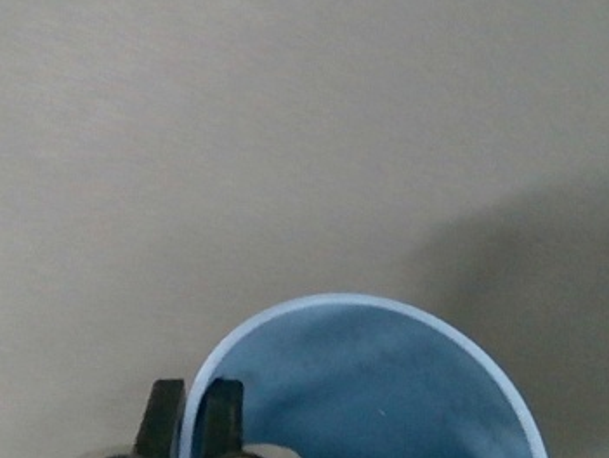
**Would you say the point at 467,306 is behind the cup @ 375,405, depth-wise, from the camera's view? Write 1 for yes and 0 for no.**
1

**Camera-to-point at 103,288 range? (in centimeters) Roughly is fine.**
28 centimeters.

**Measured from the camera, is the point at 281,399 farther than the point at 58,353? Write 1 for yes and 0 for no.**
0

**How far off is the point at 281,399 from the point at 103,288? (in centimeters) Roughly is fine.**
12 centimeters.

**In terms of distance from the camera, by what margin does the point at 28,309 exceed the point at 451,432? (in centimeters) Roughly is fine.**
12 centimeters.

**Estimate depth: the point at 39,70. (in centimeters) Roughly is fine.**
25 centimeters.

